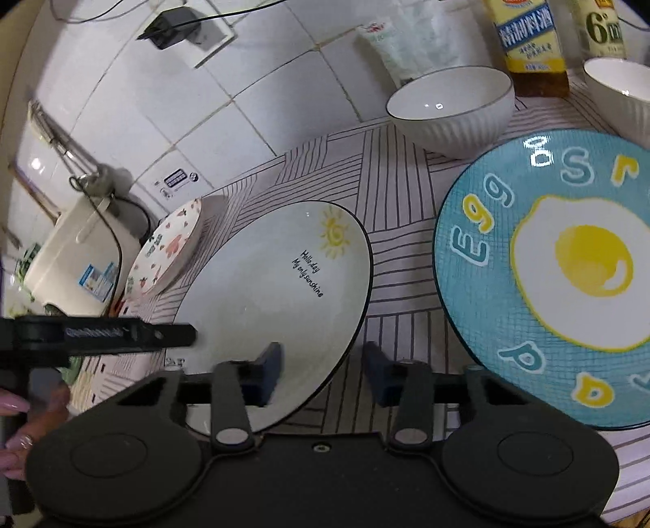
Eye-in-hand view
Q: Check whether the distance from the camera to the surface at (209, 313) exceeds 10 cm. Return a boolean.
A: true
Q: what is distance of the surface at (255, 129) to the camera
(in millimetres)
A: 406 mm
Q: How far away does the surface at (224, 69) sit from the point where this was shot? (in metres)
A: 0.326 m
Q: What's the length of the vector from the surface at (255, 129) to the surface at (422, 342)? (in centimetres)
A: 39.5 cm
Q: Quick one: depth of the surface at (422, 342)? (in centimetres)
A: 15.7 cm
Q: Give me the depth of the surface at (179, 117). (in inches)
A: 15.5 in
